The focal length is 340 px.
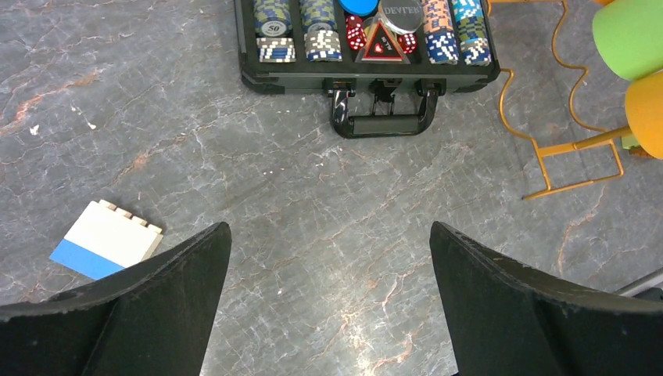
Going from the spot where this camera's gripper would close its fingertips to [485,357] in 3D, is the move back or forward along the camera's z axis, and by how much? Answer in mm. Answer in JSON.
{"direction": "back", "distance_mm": 53}

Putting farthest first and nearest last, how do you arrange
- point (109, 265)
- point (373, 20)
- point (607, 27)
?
point (373, 20) > point (607, 27) > point (109, 265)

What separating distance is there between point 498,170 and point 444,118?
0.357ft

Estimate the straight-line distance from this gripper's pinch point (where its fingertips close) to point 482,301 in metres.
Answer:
0.07

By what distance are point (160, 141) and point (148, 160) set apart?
0.080ft

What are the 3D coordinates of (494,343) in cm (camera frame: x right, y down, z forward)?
(4.3, 4.2, 9.1)

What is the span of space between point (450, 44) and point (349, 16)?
12.8 centimetres

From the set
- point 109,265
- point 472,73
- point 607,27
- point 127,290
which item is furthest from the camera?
point 472,73

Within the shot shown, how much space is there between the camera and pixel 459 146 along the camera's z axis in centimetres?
46.9

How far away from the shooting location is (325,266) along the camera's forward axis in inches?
15.15

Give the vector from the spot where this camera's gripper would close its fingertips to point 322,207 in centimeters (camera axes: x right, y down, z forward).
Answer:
(-1.5, 0.3, 24.7)

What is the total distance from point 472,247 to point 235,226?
0.29 metres

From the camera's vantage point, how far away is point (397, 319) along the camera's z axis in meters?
0.40

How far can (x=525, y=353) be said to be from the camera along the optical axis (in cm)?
7.7

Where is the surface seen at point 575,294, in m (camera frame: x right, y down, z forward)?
(0.053, 0.023, 0.074)

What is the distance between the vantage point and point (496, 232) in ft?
1.51

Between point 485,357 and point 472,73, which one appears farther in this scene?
point 472,73

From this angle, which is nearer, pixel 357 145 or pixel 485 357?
pixel 485 357

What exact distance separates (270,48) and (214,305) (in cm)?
29.0

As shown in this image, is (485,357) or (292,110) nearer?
(485,357)

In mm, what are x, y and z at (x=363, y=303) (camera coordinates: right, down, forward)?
(30, 132, 390)

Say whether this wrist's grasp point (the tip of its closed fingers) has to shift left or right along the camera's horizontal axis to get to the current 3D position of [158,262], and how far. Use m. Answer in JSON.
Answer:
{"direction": "left", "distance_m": 0.051}

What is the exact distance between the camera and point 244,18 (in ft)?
1.15

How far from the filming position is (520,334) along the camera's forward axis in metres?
0.08

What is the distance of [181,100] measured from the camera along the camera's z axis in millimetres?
371

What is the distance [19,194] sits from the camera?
0.31 m

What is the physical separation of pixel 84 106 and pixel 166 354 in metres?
0.35
